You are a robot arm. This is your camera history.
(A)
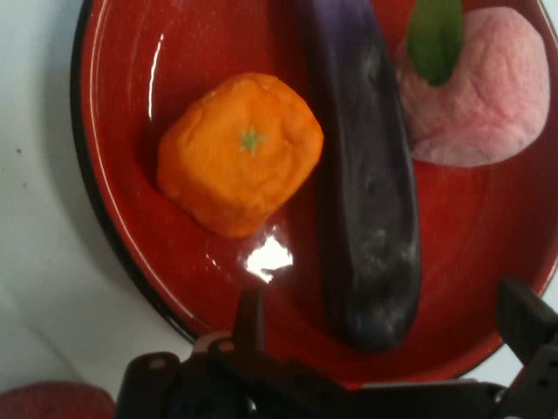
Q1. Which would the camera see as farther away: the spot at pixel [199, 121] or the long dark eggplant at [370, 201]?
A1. long dark eggplant at [370, 201]

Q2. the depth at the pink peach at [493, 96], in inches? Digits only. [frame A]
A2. 8.5

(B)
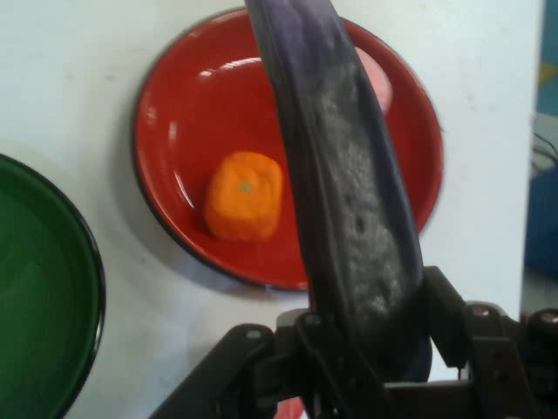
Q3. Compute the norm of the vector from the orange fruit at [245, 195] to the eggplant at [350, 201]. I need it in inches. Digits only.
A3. 7.9

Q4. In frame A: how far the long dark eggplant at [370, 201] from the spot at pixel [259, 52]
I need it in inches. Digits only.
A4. 3.5

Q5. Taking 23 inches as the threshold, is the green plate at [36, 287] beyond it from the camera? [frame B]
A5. no

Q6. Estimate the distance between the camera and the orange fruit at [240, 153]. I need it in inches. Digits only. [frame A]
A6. 7.4

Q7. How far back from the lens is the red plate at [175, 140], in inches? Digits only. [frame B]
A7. 16.1

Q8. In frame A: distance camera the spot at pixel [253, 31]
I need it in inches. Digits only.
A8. 9.6

